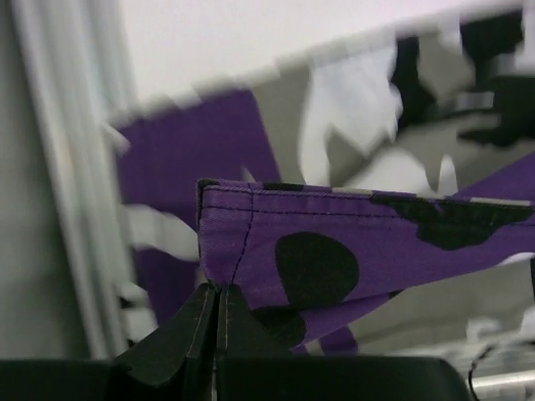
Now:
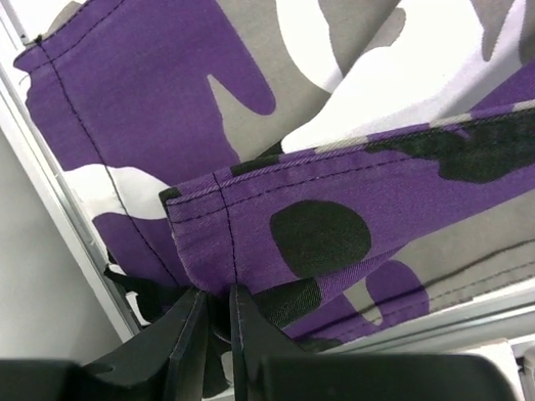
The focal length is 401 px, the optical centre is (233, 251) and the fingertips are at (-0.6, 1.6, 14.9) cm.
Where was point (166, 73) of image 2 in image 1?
[216, 158]
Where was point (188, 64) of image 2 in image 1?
[233, 157]
